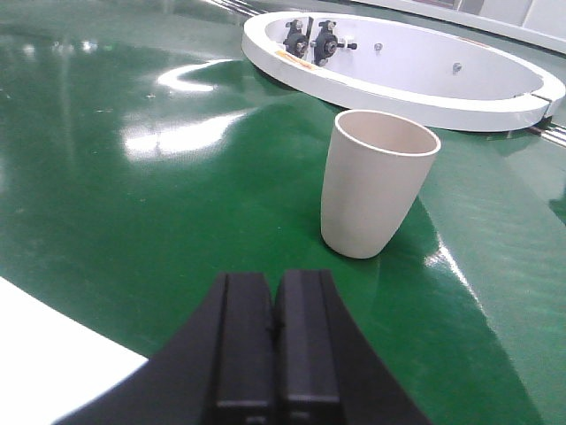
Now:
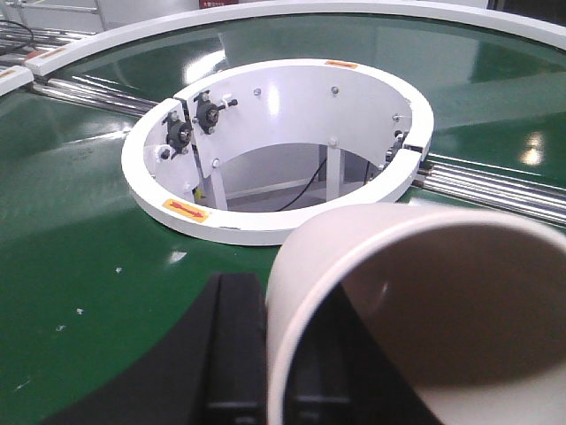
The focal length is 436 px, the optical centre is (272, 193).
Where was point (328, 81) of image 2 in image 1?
[454, 55]
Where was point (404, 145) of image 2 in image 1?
[532, 94]
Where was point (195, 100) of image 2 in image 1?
[321, 25]
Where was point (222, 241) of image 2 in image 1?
[320, 96]
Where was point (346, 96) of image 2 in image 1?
[467, 75]
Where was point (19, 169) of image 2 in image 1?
[147, 15]
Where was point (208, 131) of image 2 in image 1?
[319, 62]
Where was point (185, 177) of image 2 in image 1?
hidden
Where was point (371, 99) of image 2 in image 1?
[495, 79]
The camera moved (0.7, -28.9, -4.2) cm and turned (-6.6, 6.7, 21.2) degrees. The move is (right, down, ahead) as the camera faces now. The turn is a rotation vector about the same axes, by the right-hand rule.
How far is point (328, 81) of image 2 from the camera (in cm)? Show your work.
Same point in image 1: (454, 55)
Lens distortion: small
Without the rotation = (454, 55) rotated by (6.6, -6.7, -21.2) degrees = (334, -45)
Shift in y = -45 − 81 = -126 px
Pixels from centre = -45 − 193 = -238 px
Depth = (focal length × move down − pixels from centre × move ahead) ÷ shift = (436 × (-28.9) − (-238) × (-4.2)) ÷ (-126) = (-12600.4 − 999.6) ÷ (-126) = -13600 ÷ (-126) = 107.9 cm
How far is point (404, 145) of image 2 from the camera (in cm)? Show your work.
Same point in image 1: (532, 94)
Lens distortion: small
Without the rotation = (532, 94) rotated by (6.6, -6.7, -21.2) degrees = (417, -31)
Shift in y = -31 − 145 = -176 px
Pixels from centre = -31 − 193 = -224 px
Depth = (focal length × move down − pixels from centre × move ahead) ÷ shift = (436 × (-28.9) − (-224) × (-4.2)) ÷ (-176) = (-12600.4 − 940.8) ÷ (-176) = -13541.2 ÷ (-176) = 76.9 cm
